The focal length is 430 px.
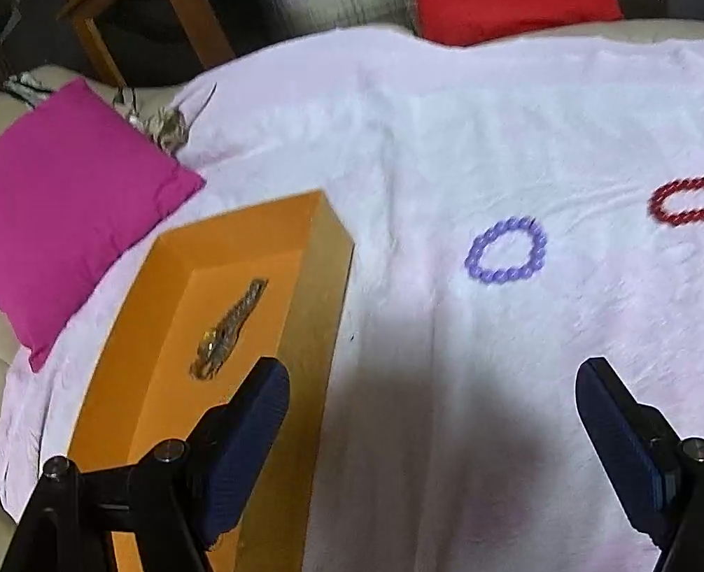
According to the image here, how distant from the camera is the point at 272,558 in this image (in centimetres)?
19.9

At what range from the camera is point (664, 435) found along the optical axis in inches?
2.64

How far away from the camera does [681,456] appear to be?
2.38 inches

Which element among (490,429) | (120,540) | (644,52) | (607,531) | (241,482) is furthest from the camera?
(644,52)

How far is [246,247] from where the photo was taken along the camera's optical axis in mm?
399

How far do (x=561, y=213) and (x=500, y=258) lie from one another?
62mm

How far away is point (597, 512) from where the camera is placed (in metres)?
0.171

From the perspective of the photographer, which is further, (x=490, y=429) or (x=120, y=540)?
(x=120, y=540)

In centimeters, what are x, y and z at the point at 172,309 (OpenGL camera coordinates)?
(-18.6, -2.6, -41.6)

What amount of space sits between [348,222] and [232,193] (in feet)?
0.709

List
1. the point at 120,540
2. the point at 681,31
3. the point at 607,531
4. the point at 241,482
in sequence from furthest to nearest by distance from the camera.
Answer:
the point at 681,31
the point at 120,540
the point at 607,531
the point at 241,482

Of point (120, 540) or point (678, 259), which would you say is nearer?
point (678, 259)

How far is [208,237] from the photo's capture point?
1.308 ft

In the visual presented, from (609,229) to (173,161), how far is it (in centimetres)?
62.1

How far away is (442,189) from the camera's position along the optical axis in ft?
1.210

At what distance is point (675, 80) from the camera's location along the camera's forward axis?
343 mm

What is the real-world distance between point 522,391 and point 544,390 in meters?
0.013

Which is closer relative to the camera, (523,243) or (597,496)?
(597,496)

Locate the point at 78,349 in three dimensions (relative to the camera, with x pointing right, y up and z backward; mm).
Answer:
(-364, -90, -479)

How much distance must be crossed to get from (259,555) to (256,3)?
1199 millimetres

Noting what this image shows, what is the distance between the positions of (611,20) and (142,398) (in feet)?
3.087

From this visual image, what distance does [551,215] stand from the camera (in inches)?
11.64

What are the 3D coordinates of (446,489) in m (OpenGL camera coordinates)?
(0.048, -0.114, -0.215)
